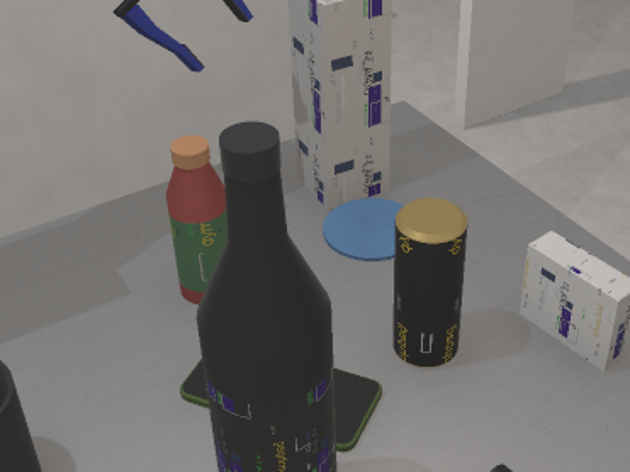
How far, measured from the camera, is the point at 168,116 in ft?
3.89

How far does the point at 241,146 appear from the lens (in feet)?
1.51

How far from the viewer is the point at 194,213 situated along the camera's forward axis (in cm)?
76.2

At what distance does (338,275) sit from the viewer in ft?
2.78

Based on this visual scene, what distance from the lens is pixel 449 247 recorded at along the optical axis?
26.63 inches

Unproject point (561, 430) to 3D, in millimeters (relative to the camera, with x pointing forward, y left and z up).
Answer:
(699, -182, -143)

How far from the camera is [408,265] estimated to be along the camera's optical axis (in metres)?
0.69

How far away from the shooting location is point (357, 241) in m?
0.88

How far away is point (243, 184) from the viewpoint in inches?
18.45

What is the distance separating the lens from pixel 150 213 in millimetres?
932
